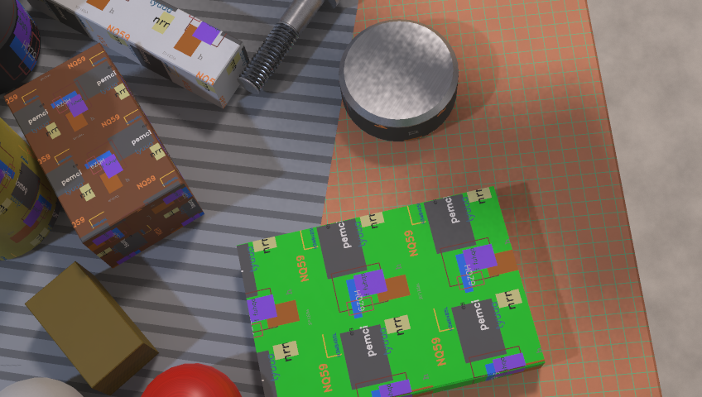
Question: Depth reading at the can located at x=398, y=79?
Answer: 65.0 cm.

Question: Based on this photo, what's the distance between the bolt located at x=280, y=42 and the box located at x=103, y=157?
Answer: 15.5 cm.

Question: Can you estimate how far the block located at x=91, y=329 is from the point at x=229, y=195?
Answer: 13.6 cm.

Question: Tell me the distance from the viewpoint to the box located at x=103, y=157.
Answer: 61.1 cm.

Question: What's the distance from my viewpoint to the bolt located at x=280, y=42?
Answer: 67.5 cm.

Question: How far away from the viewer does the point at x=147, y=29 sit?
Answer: 66.9 cm.

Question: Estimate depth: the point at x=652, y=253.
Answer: 136.9 cm.

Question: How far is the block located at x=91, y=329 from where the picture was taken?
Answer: 60.1 cm.

